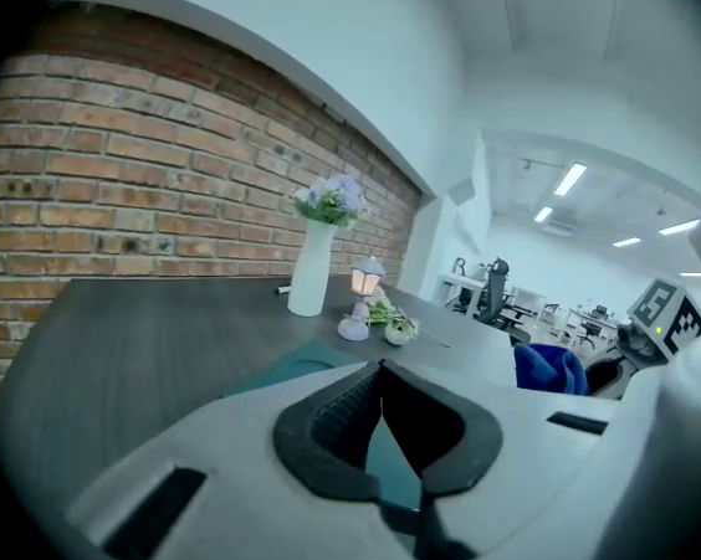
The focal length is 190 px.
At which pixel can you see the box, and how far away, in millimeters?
[297, 361], 223 millimeters

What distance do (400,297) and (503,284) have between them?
1.564 meters

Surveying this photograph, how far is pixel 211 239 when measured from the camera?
0.496m

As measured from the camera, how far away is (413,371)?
0.309 feet

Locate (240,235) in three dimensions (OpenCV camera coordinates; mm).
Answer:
(-354, -138, 556)

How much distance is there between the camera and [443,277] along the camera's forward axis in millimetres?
2516

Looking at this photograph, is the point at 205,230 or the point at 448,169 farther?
the point at 448,169

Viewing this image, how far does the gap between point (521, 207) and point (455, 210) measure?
4.235 m

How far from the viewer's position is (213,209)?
469 millimetres

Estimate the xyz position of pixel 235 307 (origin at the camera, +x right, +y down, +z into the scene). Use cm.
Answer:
(-27.5, 6.7, 42.0)

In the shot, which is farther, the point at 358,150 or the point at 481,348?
the point at 358,150

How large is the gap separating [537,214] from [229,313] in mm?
5621

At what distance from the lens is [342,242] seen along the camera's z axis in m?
0.895

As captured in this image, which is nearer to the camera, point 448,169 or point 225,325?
point 225,325

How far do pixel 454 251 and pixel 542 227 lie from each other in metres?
3.336

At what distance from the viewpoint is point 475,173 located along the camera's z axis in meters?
1.156

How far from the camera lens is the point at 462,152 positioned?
1.097m

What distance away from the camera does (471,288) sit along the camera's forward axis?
2.300 metres
